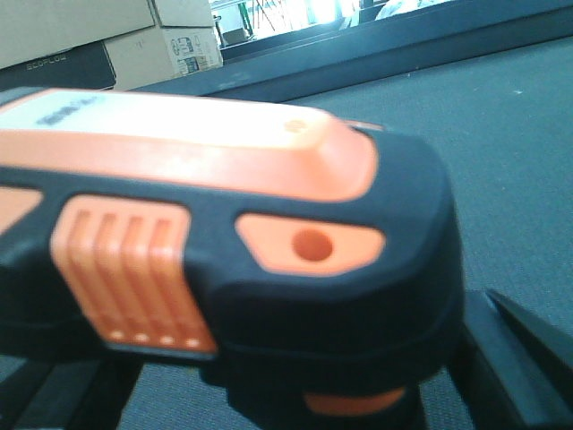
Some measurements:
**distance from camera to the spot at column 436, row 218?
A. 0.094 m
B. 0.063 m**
B.

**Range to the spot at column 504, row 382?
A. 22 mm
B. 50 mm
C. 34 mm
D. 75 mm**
D.

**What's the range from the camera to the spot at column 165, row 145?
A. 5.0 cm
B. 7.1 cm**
B.

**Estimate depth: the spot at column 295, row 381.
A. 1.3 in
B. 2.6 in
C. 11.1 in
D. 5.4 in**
B.

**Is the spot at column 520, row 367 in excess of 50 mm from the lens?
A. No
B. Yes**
B.

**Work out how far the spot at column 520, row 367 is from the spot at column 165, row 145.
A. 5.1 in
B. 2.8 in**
B.

